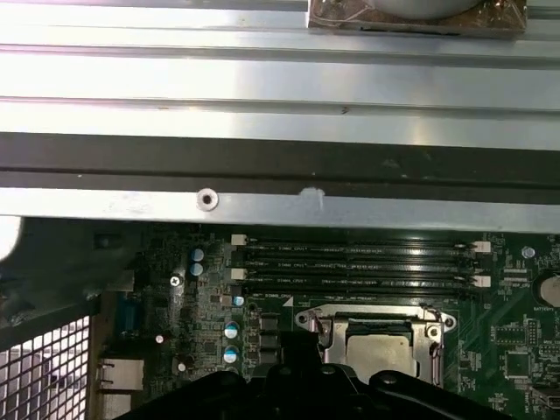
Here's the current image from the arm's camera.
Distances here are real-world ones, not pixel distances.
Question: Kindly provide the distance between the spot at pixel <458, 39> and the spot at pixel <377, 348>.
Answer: roughly 230 millimetres

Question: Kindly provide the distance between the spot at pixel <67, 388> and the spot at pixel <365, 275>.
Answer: roughly 173 millimetres

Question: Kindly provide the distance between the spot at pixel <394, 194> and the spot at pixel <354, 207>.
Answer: roughly 9 millimetres

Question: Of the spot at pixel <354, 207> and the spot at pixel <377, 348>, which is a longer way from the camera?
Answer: the spot at pixel <377, 348>

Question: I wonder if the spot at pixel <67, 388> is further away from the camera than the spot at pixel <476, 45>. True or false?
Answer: false

